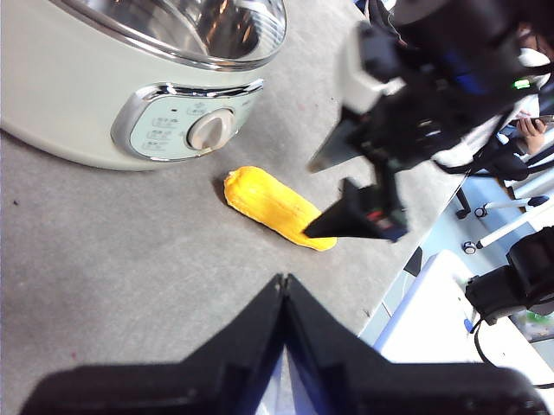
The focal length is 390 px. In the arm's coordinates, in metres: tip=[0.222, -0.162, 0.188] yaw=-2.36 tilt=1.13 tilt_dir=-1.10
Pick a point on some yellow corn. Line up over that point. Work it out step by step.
Yellow corn: at (254, 192)
Going straight down, the gripper lands at: (131, 402)
Gap right in the picture ≈ 0.063 m
Gap up in the picture ≈ 0.181 m
Picture right, in the arm's axes = (cos(yaw), sin(yaw)) = (cos(-2.36), sin(-2.36)) = (-0.710, -0.704)
Picture up, in the arm's axes = (-sin(yaw), cos(yaw)) = (0.704, -0.710)
Move = gap right · picture right + gap up · picture up = 0.063 · (-0.710, -0.704) + 0.181 · (0.704, -0.710) = (0.083, -0.173) m
New position = tip + move = (0.222, -0.162) + (0.083, -0.173) = (0.305, -0.335) m
Distance to move = √(0.083² + (-0.173)²) = 0.192 m
Already lined up (within 0.02 m)? 0.192 ≥ 0.02, so no
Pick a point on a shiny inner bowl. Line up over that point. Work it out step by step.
Shiny inner bowl: at (195, 21)
Going straight down, the gripper lands at: (131, 402)
Gap right in the picture ≈ -0.036 m (as if seen from straight overhead; perspective puts the point's pixel right of the landing spot)
Gap up in the picture ≈ 0.327 m
Picture right, in the arm's axes = (cos(yaw), sin(yaw)) = (cos(-2.36), sin(-2.36)) = (-0.710, -0.704)
Picture up, in the arm's axes = (-sin(yaw), cos(yaw)) = (0.704, -0.710)
Move = gap right · picture right + gap up · picture up = -0.036 · (-0.710, -0.704) + 0.327 · (0.704, -0.710) = (0.256, -0.207) m
New position = tip + move = (0.222, -0.162) + (0.256, -0.207) = (0.478, -0.369) m
Distance to move = √(0.256² + (-0.207)²) = 0.329 m
Already lined up (within 0.02 m)? 0.329 ≥ 0.02, so no
